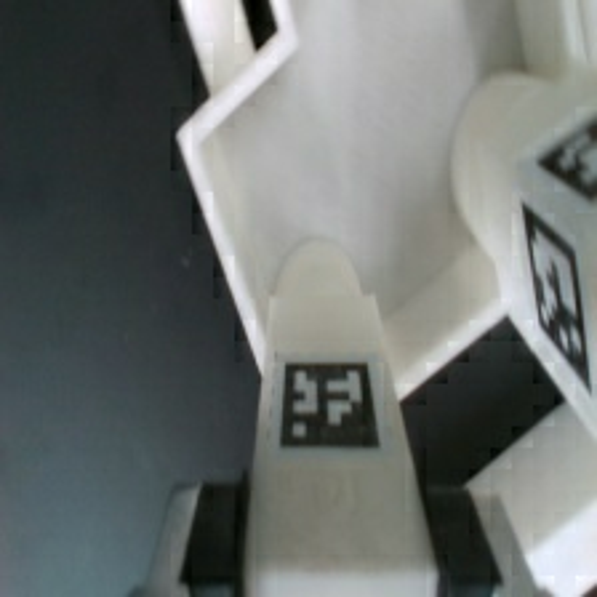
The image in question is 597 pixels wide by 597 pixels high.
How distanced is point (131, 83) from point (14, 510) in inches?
4.31

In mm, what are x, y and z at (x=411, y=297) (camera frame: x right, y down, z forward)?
(40, 1, 153)

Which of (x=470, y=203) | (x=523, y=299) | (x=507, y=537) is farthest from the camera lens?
(x=470, y=203)

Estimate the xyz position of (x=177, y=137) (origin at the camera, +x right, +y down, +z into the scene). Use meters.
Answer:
(-0.042, -0.029, 0.141)

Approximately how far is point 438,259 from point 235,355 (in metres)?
0.076

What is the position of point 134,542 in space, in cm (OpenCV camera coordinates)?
(-6.8, 5.7, 17.2)

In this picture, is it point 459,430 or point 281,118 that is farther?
point 459,430

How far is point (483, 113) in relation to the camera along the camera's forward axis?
128 mm

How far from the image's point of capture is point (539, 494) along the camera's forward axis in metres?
0.153

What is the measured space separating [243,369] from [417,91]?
0.082 m

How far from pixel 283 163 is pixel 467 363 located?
3.23 inches

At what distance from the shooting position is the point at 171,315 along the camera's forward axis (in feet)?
0.502

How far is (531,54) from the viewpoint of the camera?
0.437ft

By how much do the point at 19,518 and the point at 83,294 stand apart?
0.064 m

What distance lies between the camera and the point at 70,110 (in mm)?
138

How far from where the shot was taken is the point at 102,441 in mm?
162

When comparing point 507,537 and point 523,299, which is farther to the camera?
point 523,299

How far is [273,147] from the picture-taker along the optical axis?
14.1 cm

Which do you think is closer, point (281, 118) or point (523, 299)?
point (523, 299)

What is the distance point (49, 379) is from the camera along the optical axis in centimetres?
15.6

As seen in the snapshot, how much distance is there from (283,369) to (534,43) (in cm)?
10.2

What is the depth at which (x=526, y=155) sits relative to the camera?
0.323 feet

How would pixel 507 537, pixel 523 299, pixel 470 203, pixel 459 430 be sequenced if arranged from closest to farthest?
pixel 507 537 → pixel 523 299 → pixel 470 203 → pixel 459 430
